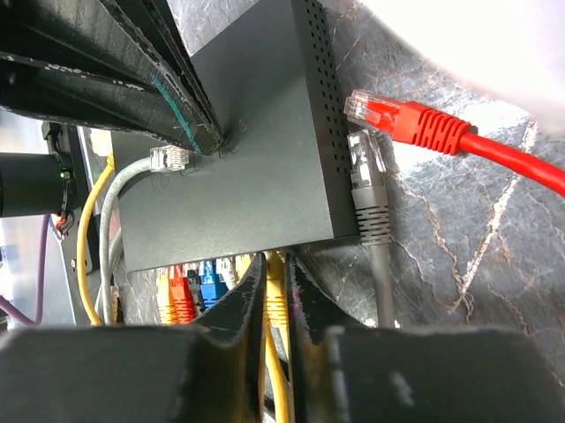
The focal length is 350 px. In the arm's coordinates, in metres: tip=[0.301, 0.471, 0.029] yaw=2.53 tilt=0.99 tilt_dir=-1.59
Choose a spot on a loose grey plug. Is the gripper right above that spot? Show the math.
Loose grey plug: pixel (366, 189)
Spot straight below the gripper: (281, 258)
Error right in the picture ≈ 0.038 m
Error up in the picture ≈ 0.031 m
Picture right, in the arm's axes = (cos(yaw), sin(yaw)) = (cos(2.53), sin(2.53)) = (-0.819, 0.574)
Picture up, in the arm's axes = (-sin(yaw), cos(yaw)) = (-0.574, -0.819)
Move = error right · picture right + error up · picture up = 0.038 · (-0.819, 0.574) + 0.031 · (-0.574, -0.819) = (-0.049, -0.004) m
Target = tip + move = (0.301, 0.471) + (-0.049, -0.004) = (0.252, 0.467) m
Distance to move = √((-0.049)² + (-0.004)²) = 0.049 m
Lined up (within 0.02 m)? 0.049 ≥ 0.02, so no
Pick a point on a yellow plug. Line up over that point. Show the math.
Yellow plug: pixel (277, 295)
Spot straight below the gripper: (281, 258)
Error right in the picture ≈ 0.000 m
Error up in the picture ≈ -0.016 m
Picture right, in the arm's axes = (cos(yaw), sin(yaw)) = (cos(2.53), sin(2.53)) = (-0.819, 0.574)
Picture up, in the arm's axes = (-sin(yaw), cos(yaw)) = (-0.574, -0.819)
Move = error right · picture right + error up · picture up = 0.000 · (-0.819, 0.574) + (-0.016) · (-0.574, -0.819) = (0.009, 0.013) m
Target = tip + move = (0.301, 0.471) + (0.009, 0.013) = (0.310, 0.484) m
Distance to move = √(0.009² + 0.013²) = 0.016 m
Already lined up (within 0.02 m)? 0.016 < 0.02, so yes
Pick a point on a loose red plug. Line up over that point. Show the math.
Loose red plug: pixel (397, 119)
Spot straight below the gripper: (281, 258)
Error right in the picture ≈ 0.049 m
Error up in the picture ≈ 0.055 m
Picture right, in the arm's axes = (cos(yaw), sin(yaw)) = (cos(2.53), sin(2.53)) = (-0.819, 0.574)
Picture up, in the arm's axes = (-sin(yaw), cos(yaw)) = (-0.574, -0.819)
Move = error right · picture right + error up · picture up = 0.049 · (-0.819, 0.574) + 0.055 · (-0.574, -0.819) = (-0.072, -0.017) m
Target = tip + move = (0.301, 0.471) + (-0.072, -0.017) = (0.229, 0.454) m
Distance to move = √((-0.072)² + (-0.017)²) = 0.074 m
Already lined up (within 0.02 m)? 0.074 ≥ 0.02, so no
